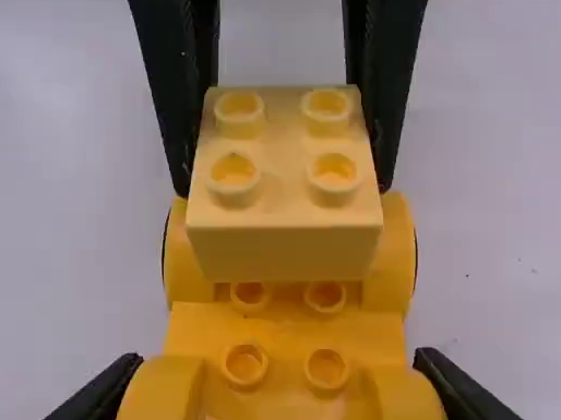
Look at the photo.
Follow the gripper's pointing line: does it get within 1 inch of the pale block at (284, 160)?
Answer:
No.
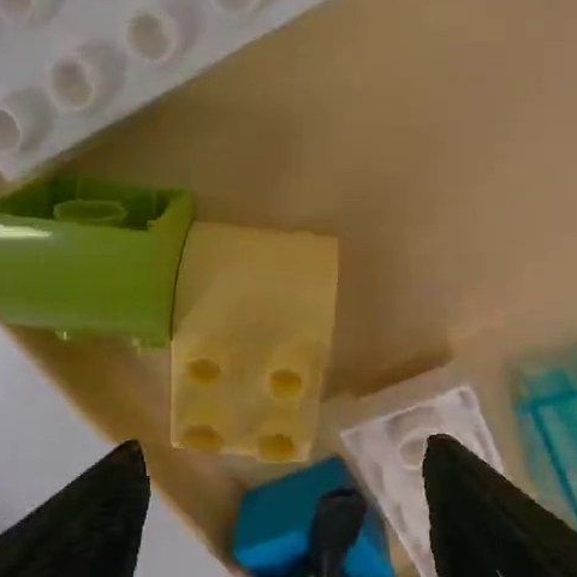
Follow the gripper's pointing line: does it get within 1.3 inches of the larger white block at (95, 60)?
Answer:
No.
